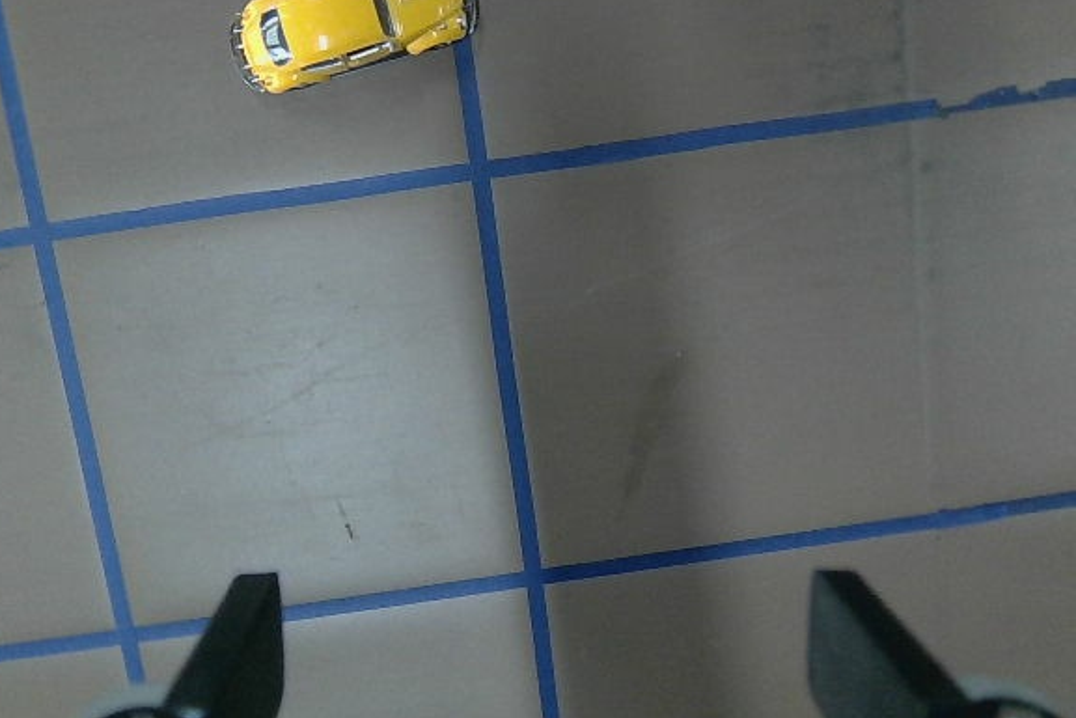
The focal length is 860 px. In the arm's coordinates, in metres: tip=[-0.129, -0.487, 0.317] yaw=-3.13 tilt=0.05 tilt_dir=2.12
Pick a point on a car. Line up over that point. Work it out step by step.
Car: pixel (303, 36)
Spot straight below the gripper: (492, 295)
Error right in the picture ≈ -0.092 m
Error up in the picture ≈ 0.136 m
Picture right, in the arm's axes = (cos(yaw), sin(yaw)) = (cos(-3.13), sin(-3.13)) = (-1.000, -0.012)
Picture up, in the arm's axes = (-sin(yaw), cos(yaw)) = (0.012, -1.000)
Move = error right * picture right + error up * picture up = -0.092 * (-1.000, -0.012) + 0.136 * (0.012, -1.000) = (0.094, -0.135) m
Goal = tip + move = (-0.129, -0.487) + (0.094, -0.135) = (-0.035, -0.622) m
Distance to move = sqrt(0.094^2 + (-0.135)^2) = 0.165 m
Lined up before the move (within 0.02 m)? 0.165 >= 0.02, so no
